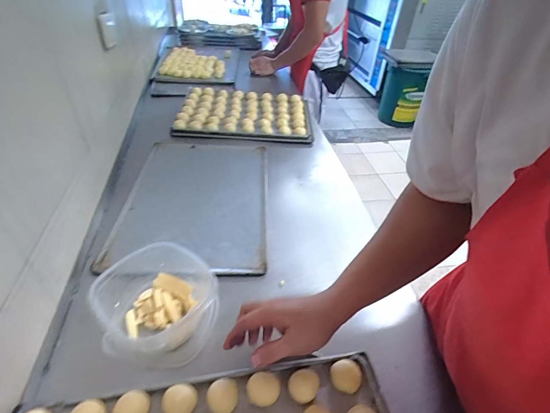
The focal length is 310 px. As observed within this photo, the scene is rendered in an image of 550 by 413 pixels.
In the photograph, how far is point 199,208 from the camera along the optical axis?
0.74m

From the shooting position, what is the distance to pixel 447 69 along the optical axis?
0.25 m

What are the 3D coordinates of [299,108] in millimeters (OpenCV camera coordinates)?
(89, -363, 1162)

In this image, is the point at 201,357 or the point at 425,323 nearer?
the point at 201,357

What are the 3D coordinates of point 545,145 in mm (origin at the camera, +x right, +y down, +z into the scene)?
(164, -37, 190)

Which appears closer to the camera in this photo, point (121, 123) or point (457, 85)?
point (457, 85)

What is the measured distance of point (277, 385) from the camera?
15.93 inches

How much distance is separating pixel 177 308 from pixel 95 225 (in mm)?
286

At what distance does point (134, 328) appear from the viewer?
1.633ft

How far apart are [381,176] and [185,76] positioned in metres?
1.72

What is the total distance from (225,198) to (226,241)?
0.14m

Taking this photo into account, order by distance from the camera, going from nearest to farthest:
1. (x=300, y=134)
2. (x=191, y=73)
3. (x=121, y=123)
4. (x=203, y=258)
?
(x=203, y=258)
(x=300, y=134)
(x=121, y=123)
(x=191, y=73)

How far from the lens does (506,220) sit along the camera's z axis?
21.8 cm

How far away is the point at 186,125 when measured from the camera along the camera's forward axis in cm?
103.2

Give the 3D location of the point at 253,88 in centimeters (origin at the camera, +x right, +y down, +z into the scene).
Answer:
(-10.2, -57.3, 152.2)

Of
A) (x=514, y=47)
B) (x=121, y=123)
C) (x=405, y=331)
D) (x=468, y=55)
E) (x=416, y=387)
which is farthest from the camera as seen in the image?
(x=121, y=123)

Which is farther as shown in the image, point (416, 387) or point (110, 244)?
point (110, 244)

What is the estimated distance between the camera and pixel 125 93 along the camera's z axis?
118.2cm

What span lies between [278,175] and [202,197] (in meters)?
0.21

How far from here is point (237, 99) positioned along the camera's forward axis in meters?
1.19

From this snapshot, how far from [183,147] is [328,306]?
0.72 metres

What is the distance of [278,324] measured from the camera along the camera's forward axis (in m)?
0.39

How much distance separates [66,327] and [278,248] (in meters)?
0.39
